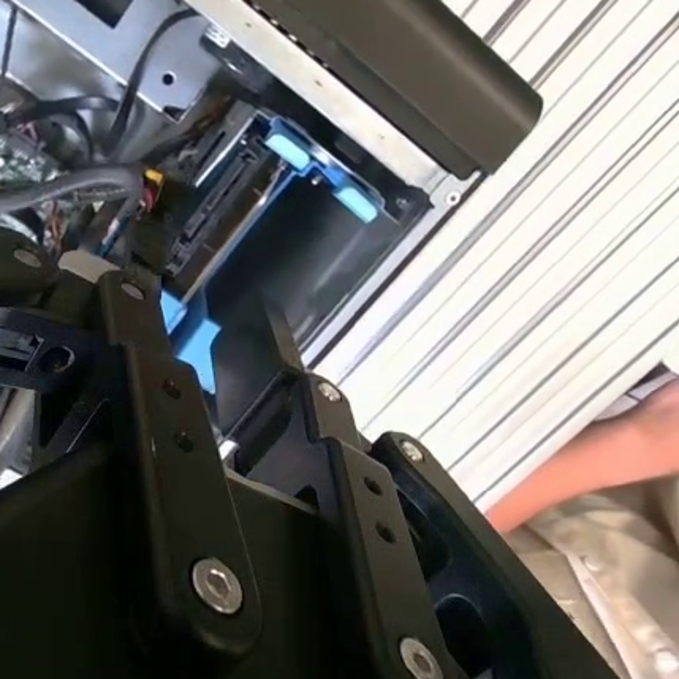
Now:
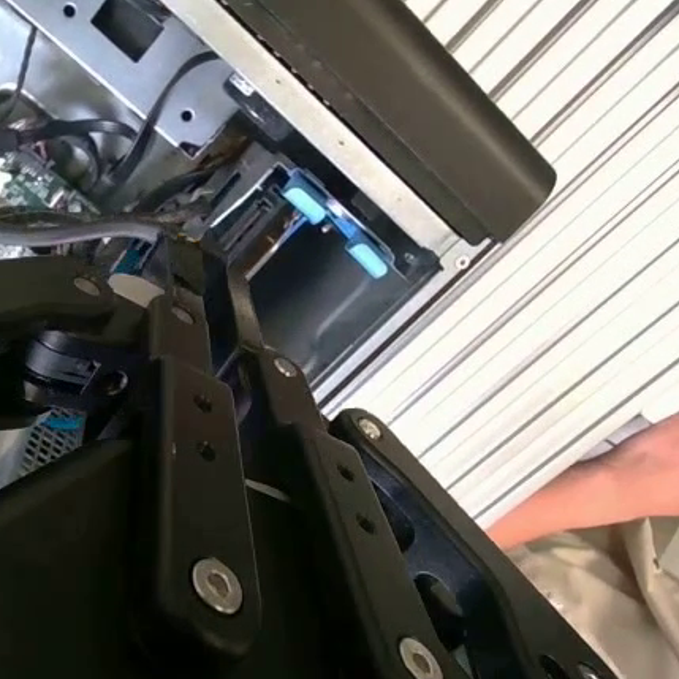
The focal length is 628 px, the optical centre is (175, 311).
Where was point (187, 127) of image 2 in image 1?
[169, 90]
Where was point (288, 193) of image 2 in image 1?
[271, 142]
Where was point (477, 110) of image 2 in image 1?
[454, 39]
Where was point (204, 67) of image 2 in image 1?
[181, 25]
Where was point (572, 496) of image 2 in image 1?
[596, 455]
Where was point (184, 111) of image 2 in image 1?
[165, 74]
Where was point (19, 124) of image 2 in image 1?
[8, 108]
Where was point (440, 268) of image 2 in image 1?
[431, 206]
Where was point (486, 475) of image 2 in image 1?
[506, 435]
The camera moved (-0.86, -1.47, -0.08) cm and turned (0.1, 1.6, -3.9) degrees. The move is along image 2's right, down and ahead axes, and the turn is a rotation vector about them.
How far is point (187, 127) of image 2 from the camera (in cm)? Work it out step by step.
Match in image 1: (169, 90)
Lens distortion: small
Without the rotation = (169, 90) rotated by (-0.1, -1.6, 3.9) degrees = (166, 91)
Shift in y = 91 − 127 = -36 px
Pixels from centre = 91 − 311 = -220 px
Depth = (focal length × move down − pixels from centre × move ahead) / shift = (628 × (-1.47) − (-220) × (-0.08)) / (-36) = (-923.16 − 17.6) / (-36) = -940.76 / (-36) = 26.1 cm
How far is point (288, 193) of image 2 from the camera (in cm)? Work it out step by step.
Match in image 1: (271, 142)
Lens distortion: small
Without the rotation = (271, 142) rotated by (-0.1, -1.6, 3.9) degrees = (264, 150)
Shift in y = 150 − 193 = -43 px
Pixels from centre = 150 − 311 = -161 px
Depth = (focal length × move down − pixels from centre × move ahead) / shift = (628 × (-1.47) − (-161) × (-0.08)) / (-43) = (-923.16 − 12.88) / (-43) = -936.04 / (-43) = 21.8 cm
